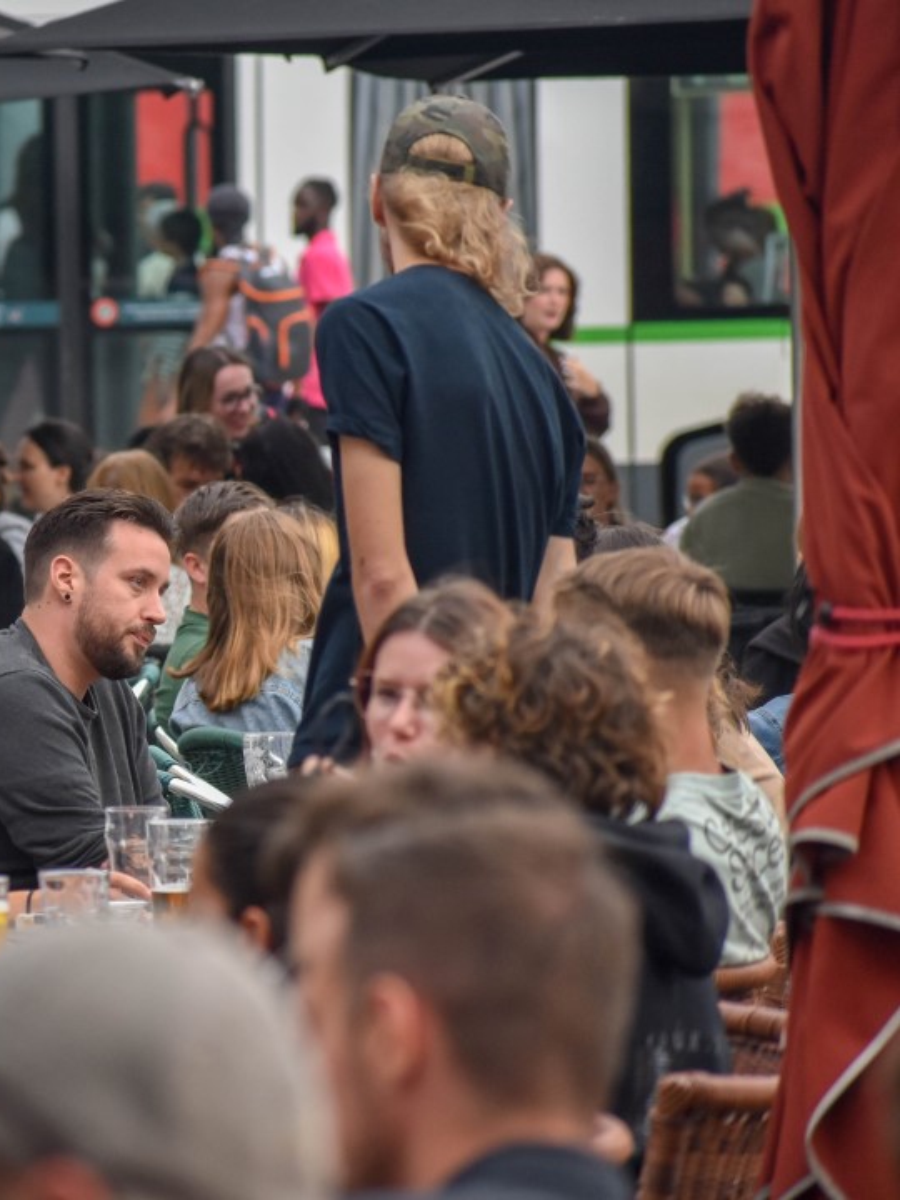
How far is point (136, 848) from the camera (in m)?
8.945
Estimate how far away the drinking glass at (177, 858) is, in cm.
862.5
